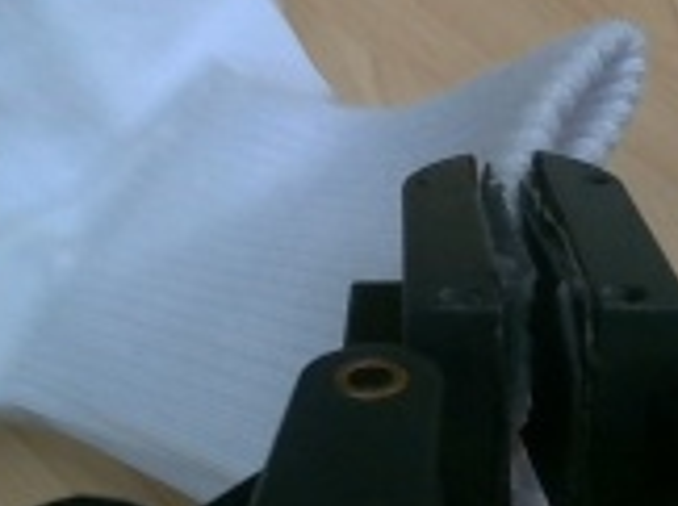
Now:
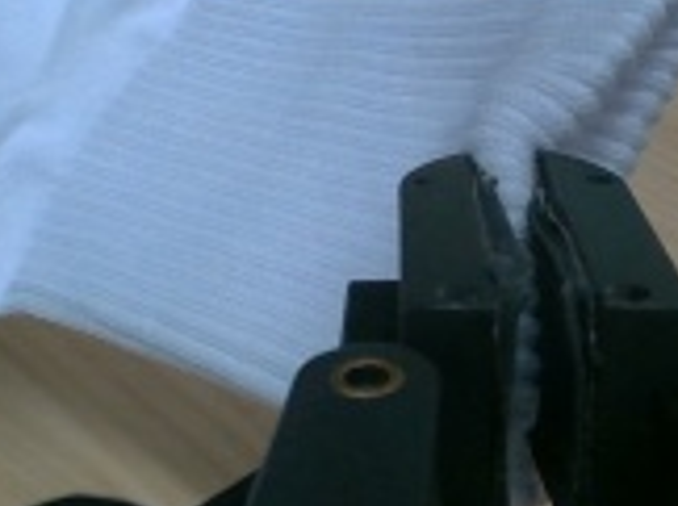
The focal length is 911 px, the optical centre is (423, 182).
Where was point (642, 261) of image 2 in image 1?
on the gripper
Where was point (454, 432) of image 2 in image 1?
on the gripper
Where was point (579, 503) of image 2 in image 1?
on the gripper
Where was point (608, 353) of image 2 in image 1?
on the gripper
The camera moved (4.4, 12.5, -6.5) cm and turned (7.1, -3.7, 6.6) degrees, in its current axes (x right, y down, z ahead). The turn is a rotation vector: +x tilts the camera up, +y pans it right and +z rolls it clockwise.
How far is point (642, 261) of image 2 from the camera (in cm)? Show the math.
Match in image 1: it moves with the camera, so can't triangulate
Estimated depth ≈ 8.3 cm
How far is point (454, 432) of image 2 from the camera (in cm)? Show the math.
Match in image 1: it moves with the camera, so can't triangulate
Estimated depth ≈ 7.8 cm
